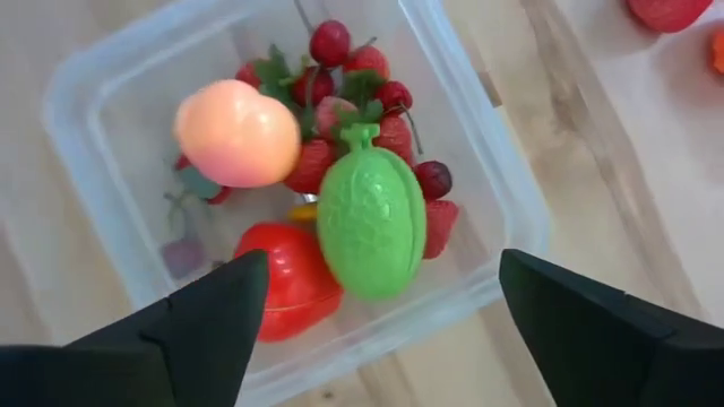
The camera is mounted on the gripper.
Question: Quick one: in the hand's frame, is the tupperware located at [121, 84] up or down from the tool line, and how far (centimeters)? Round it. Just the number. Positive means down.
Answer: -4

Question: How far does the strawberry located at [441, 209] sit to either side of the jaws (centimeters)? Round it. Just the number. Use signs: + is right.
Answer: +3

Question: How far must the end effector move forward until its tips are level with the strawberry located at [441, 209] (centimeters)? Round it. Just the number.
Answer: 9

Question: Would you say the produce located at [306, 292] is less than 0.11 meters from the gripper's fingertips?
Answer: yep

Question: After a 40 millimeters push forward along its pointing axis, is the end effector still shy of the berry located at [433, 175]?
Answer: yep

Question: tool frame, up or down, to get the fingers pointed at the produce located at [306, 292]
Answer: down

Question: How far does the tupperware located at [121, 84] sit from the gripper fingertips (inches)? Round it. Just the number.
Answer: 8

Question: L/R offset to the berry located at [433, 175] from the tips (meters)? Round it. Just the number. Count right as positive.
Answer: +0.03

